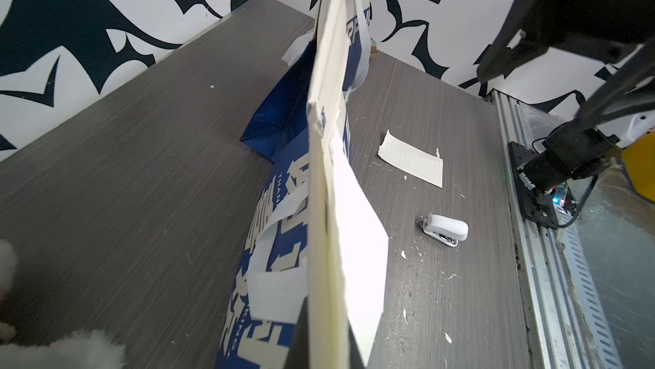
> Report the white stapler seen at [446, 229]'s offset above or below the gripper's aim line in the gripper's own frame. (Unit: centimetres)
down: 15.6cm
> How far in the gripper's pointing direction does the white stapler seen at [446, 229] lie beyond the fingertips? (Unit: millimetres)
~232mm
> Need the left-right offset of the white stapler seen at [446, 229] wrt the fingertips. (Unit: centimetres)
right: 19.1cm
